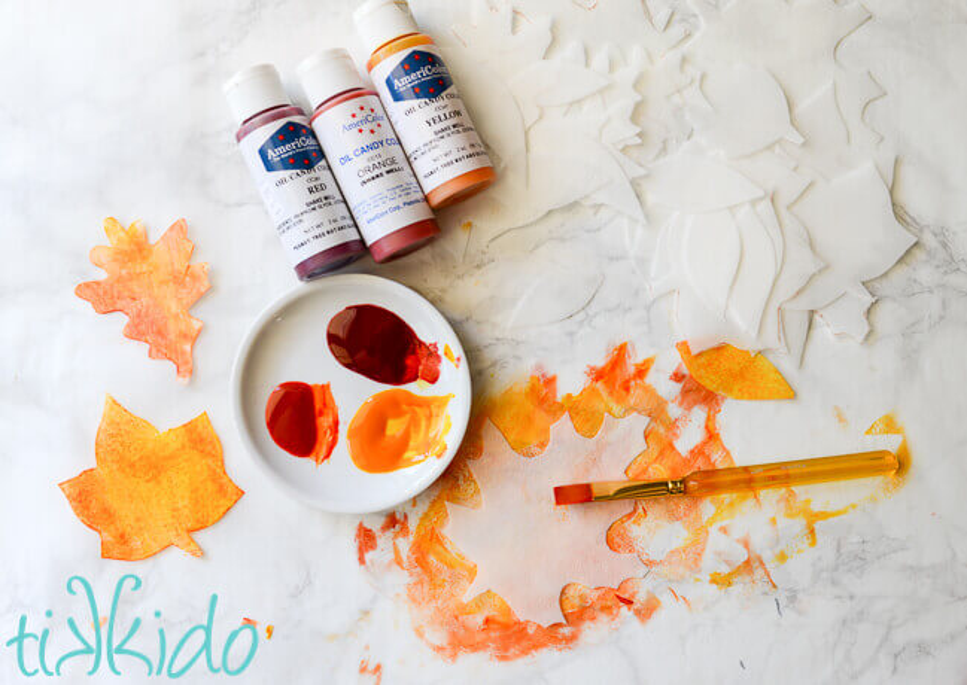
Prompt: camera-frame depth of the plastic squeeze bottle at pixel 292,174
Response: Approximately 54.7cm.

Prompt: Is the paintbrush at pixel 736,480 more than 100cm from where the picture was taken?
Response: No

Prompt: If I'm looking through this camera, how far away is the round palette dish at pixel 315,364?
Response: Its depth is about 57.0cm.

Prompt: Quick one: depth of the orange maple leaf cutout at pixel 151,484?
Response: That's 57.6cm.

